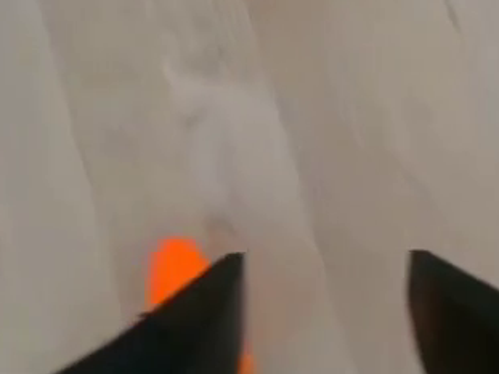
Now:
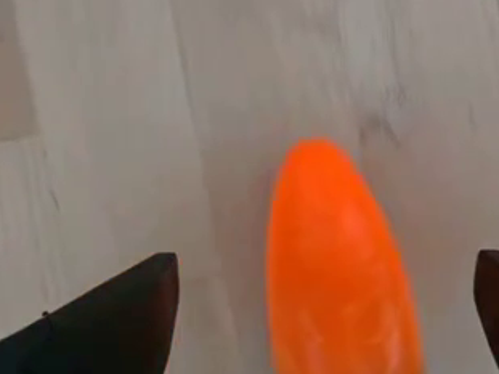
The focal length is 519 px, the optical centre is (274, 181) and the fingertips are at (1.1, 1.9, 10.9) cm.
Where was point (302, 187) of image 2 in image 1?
[166, 269]
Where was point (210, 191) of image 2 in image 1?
[115, 281]
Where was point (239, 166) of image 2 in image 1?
[134, 261]
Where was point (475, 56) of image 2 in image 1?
[276, 173]
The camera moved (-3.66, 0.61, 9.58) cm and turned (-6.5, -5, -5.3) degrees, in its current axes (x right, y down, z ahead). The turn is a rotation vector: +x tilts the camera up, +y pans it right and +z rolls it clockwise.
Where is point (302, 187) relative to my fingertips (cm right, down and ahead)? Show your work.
Same point in image 1: (166, 269)
Lens distortion: small
With the camera's turn undone = (166, 269) rotated by (6.5, 5, 5.3) degrees = (209, 201)
Shift in x = 209 − 302 = -93 px
Pixels from centre = 209 − 274 = -65 px
Depth = (focal length × move right − pixels from centre × move ahead) / shift = (519 × (-3.66) − (-65) × 9.58) / (-93) = (-1899.54 − (-622.7)) / (-93) = -1276.84 / (-93) = 13.7 cm
Right of the camera = (x − centre x) × depth / focal length = (302 − 274) × 13.7 / 519 = 0.7 cm
Down from the camera = (y − centre y) × depth / focal length = (187 − 181) × 13.7 / 519 = 0.2 cm
Offset = (right, down, depth) − fingertips = (0.7, 0.2, 13.7) − (1.1, 1.9, 10.9) = (-0.4, -1.7, 2.8) cm
Is that point where the fingertips would close? no
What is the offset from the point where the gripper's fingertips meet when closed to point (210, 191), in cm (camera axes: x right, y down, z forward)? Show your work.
Same point in image 1: (115, 281)
Lens distortion: small
With the camera's turn undone = (115, 281) rotated by (6.5, 5, 5.3) degrees = (160, 207)
Shift in x = 160 − 210 = -50 px
Pixels from centre = 160 − 274 = -114 px
Depth = (focal length × move right − pixels from centre × move ahead) / shift = (519 × (-3.66) − (-114) × 9.58) / (-50) = (-1899.54 − (-1092.12)) / (-50) = -807.42 / (-50) = 16.1 cm
Right of the camera = (x − centre x) × depth / focal length = (210 − 274) × 16.1 / 519 = -2.0 cm
Down from the camera = (y − centre y) × depth / focal length = (191 − 181) × 16.1 / 519 = 0.3 cm
Offset = (right, down, depth) − fingertips = (-2.0, 0.3, 16.1) − (1.1, 1.9, 10.9) = (-3.1, -1.6, 5.2) cm
Is that point where the fingertips would close? no
